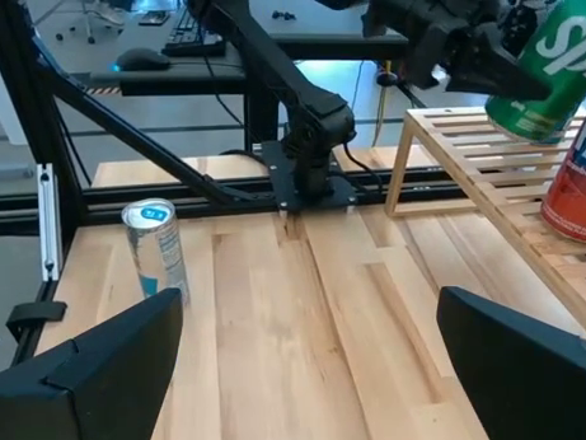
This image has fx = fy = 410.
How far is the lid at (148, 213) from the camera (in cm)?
41.0
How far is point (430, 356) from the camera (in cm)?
44.8
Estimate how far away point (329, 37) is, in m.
0.895
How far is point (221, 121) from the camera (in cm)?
269.5
